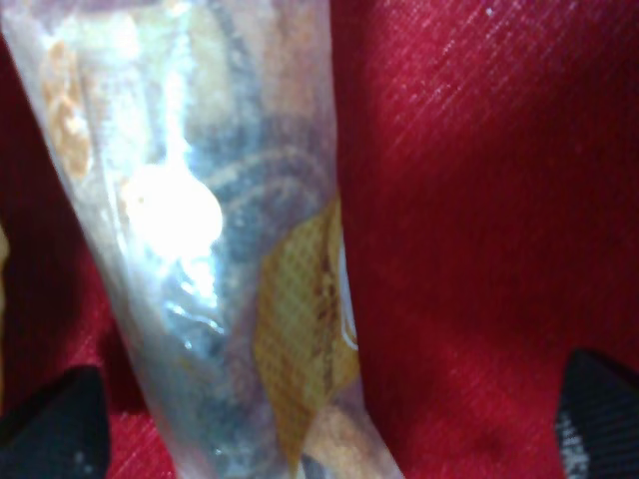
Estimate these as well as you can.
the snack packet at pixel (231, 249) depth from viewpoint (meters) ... 0.075
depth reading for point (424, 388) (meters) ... 0.120
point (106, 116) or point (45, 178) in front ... point (106, 116)
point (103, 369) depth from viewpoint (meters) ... 0.114
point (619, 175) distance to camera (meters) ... 0.107
